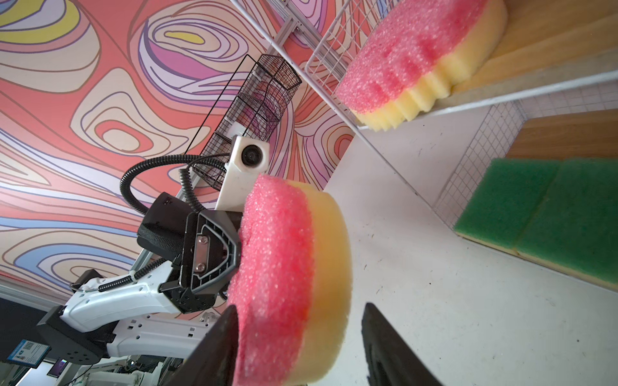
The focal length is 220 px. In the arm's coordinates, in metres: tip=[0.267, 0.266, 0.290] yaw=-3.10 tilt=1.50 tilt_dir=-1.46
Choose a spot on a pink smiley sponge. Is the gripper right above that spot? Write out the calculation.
Pink smiley sponge: at (290, 286)
Spot straight below the gripper: (299, 315)
Error right in the picture ≈ 0.011 m (as if seen from straight overhead; perspective puts the point's pixel left of the landing spot)
Error up in the picture ≈ 0.001 m
Picture right, in the arm's axes = (cos(yaw), sin(yaw)) = (cos(-3.10), sin(-3.10)) = (-0.999, -0.042)
Picture up, in the arm's axes = (-sin(yaw), cos(yaw)) = (0.042, -0.999)
Move = error right × picture right + error up × picture up = 0.011 × (-0.999, -0.042) + 0.001 × (0.042, -0.999) = (-0.011, -0.001) m
Goal = tip + move = (0.267, 0.266) + (-0.011, -0.001) = (0.256, 0.265) m
Distance to move = √((-0.011)² + (-0.001)²) = 0.011 m
Lined up (within 0.02 m)? 0.011 < 0.02, so yes
